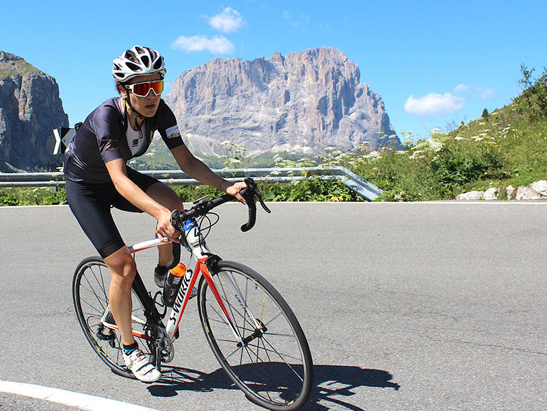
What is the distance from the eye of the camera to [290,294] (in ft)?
17.4

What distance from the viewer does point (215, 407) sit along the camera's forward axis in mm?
3110

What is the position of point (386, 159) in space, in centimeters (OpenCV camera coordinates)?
(280, -113, 1284)

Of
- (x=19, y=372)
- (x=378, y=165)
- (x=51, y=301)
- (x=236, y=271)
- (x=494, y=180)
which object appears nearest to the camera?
(x=236, y=271)

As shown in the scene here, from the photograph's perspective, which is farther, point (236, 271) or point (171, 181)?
point (171, 181)

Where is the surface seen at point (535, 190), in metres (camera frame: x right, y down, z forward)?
(4.89, -0.29, 9.71)

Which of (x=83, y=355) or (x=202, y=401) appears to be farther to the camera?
(x=83, y=355)

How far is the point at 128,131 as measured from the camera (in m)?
3.30

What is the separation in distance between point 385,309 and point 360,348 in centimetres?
90

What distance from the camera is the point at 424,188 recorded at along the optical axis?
1059 centimetres

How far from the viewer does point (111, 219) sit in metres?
3.48

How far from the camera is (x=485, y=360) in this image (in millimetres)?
3600

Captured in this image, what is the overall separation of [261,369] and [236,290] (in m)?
0.62

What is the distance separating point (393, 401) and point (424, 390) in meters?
0.25

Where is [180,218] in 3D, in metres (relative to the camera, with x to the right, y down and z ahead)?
(-0.54, 0.07, 2.96)

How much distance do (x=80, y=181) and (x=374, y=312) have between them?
2.75 metres

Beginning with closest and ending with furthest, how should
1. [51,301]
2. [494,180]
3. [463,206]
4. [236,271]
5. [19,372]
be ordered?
[236,271] → [19,372] → [51,301] → [463,206] → [494,180]

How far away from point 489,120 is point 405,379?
1539cm

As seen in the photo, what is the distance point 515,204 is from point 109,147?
7439 mm

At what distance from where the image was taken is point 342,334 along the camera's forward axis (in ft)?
13.8

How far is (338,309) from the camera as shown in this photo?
15.7ft

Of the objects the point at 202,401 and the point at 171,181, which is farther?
the point at 171,181

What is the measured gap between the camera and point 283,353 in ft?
10.2
